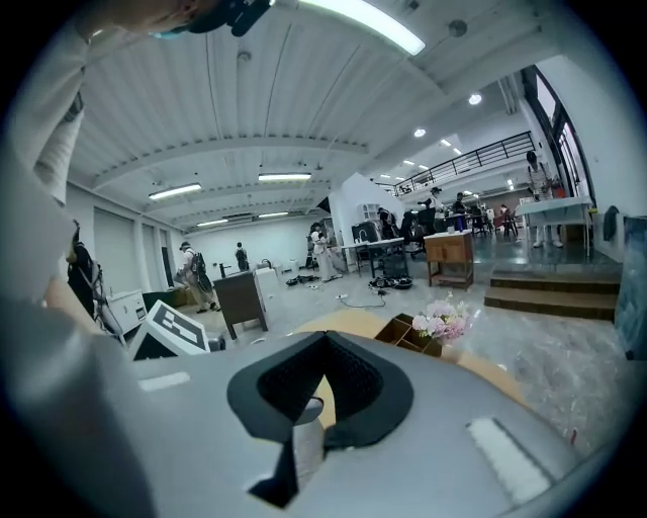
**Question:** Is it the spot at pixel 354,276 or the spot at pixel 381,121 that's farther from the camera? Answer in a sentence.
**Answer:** It's the spot at pixel 354,276.

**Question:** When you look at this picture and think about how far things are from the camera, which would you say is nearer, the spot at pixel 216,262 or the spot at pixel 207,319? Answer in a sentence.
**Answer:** The spot at pixel 207,319 sits closer.

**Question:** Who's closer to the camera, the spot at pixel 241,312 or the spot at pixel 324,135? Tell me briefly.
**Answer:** Closer: the spot at pixel 241,312

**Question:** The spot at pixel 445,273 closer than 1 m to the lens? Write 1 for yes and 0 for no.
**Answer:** 0

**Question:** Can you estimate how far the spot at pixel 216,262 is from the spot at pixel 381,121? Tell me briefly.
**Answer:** Around 5.63 m, point to point.

